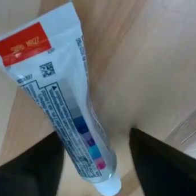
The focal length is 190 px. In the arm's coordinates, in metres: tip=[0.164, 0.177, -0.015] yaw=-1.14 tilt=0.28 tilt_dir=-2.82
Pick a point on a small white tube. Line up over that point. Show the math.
Small white tube: at (63, 108)
Going straight down, the gripper lands at: (97, 135)
Error right in the picture ≈ -0.016 m
Error up in the picture ≈ 0.036 m
Picture right, in the arm's axes = (cos(yaw), sin(yaw)) = (cos(-1.14), sin(-1.14)) = (0.418, -0.909)
Picture up, in the arm's axes = (-sin(yaw), cos(yaw)) = (0.909, 0.418)
Move = error right × picture right + error up × picture up = -0.016 × (0.418, -0.909) + 0.036 × (0.909, 0.418) = (0.026, 0.030) m
Goal = tip + move = (0.164, 0.177) + (0.026, 0.030) = (0.190, 0.207) m
Length of the move = √(0.026² + 0.030²) = 0.040 m
Lined up to begin with (within 0.02 m)? 0.040 ≥ 0.02, so no
